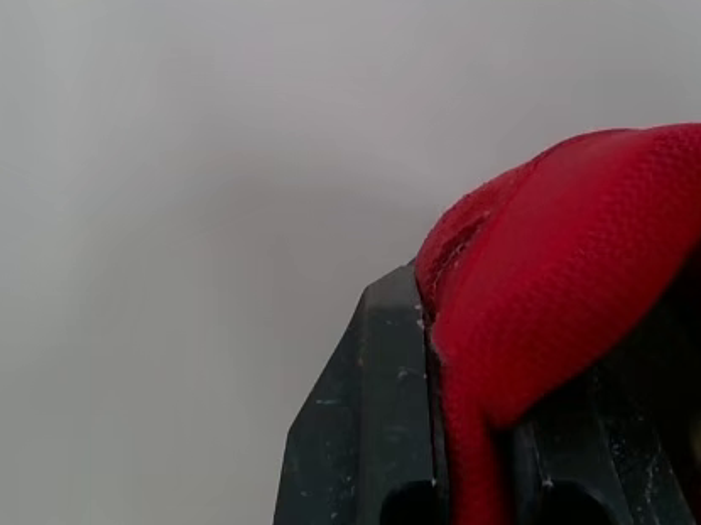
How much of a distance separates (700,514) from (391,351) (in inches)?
1.58

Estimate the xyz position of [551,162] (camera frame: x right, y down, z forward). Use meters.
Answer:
(0.022, -0.011, 0.073)

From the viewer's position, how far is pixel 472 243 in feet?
0.240

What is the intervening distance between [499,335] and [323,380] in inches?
0.72

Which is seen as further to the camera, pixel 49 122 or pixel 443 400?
pixel 49 122

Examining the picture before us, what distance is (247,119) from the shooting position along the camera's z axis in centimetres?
12.9

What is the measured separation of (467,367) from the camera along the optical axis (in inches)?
2.47

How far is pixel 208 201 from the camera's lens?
0.122 metres

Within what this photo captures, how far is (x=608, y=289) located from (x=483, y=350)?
12 millimetres

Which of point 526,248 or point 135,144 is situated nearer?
point 526,248

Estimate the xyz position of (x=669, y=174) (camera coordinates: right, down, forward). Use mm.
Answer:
(29, -8, 59)

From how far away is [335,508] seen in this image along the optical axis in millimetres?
58

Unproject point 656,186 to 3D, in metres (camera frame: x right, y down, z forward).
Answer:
(0.028, -0.007, 0.059)

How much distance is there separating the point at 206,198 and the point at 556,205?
0.244 feet

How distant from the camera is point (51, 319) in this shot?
110mm

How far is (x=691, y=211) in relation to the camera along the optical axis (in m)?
0.059

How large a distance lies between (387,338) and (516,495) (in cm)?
1.9

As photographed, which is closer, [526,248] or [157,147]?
[526,248]

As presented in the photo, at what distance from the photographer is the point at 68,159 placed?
0.119 meters

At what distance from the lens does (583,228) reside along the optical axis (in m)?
0.059
